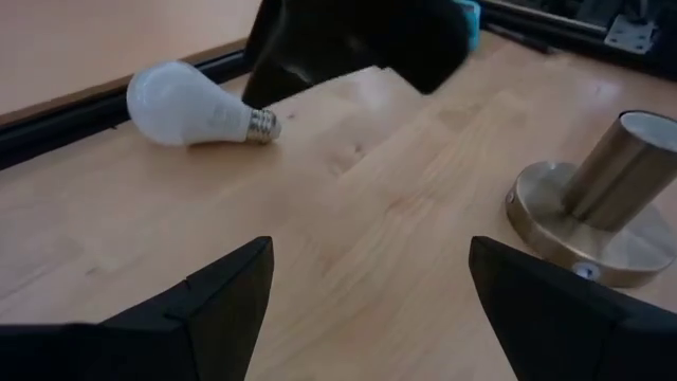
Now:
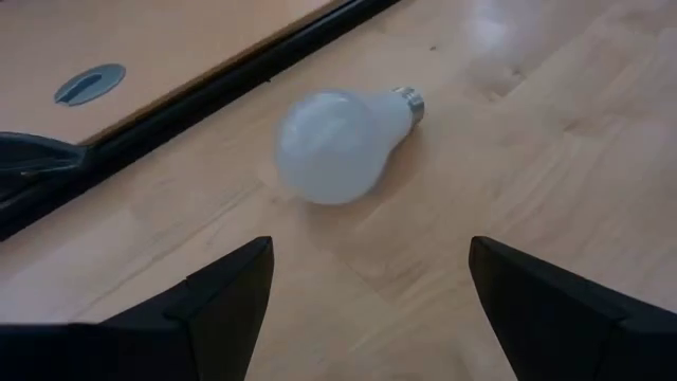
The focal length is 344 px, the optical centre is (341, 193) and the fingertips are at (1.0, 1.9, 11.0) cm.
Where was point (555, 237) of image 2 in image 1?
[371, 311]
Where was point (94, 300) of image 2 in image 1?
out of view
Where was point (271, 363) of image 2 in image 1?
out of view
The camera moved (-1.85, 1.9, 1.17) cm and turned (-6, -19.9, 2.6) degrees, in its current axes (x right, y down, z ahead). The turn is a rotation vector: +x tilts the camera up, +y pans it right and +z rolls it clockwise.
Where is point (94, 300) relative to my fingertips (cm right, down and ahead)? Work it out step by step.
Match in image 1: out of view, so can't triangulate
Depth ≈ 15.2 cm
Right of the camera ≈ -11.1 cm
Down from the camera ≈ 4.8 cm
From the fingertips = (right, down, depth) - fingertips = (-11.1, 4.8, 15.2) - (1.0, 1.9, 11.0) = (-12.1, 2.9, 4.2) cm
Is that point where the fingertips would close? no
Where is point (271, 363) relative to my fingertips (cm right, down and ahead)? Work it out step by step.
Match in image 1: out of view, so can't triangulate
Depth ≈ 12.4 cm
Right of the camera = (x - centre x) * depth / focal length = (271 - 341) * 12.4 / 344 = -2.5 cm
Down from the camera = (y - centre y) * depth / focal length = (363 - 193) * 12.4 / 344 = 6.1 cm
From the fingertips = (right, down, depth) - fingertips = (-2.5, 6.1, 12.4) - (1.0, 1.9, 11.0) = (-3.5, 4.2, 1.4) cm
Is that point where the fingertips would close? no
